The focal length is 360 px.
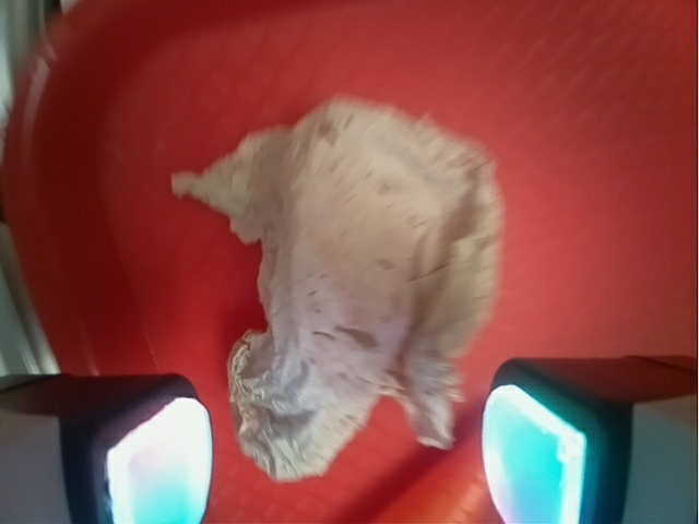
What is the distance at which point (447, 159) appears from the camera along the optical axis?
0.107 metres

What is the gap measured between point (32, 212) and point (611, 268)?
0.182 meters

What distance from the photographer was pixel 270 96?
0.103m

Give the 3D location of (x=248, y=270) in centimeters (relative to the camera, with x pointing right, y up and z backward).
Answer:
(-2.5, -0.1, -11.0)

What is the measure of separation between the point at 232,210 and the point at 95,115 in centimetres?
4.6

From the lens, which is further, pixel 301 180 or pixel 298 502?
pixel 298 502

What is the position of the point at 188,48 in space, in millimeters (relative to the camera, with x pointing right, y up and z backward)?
(-41, 62, -98)

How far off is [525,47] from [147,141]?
12.0 centimetres

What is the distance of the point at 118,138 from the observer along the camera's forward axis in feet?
0.328

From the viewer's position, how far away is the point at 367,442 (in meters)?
0.119

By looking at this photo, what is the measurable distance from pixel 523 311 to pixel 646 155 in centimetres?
7.2

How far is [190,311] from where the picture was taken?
0.362 ft

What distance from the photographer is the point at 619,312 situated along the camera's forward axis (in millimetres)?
126

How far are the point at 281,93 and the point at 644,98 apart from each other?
126 millimetres

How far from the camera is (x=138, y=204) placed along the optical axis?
0.341 ft

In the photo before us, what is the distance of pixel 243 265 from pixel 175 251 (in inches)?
0.81

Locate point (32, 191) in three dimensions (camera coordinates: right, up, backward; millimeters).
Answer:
(-78, 20, -87)

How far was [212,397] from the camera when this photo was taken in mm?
114

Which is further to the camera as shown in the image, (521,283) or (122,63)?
(521,283)

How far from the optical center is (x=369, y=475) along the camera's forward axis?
0.120 metres
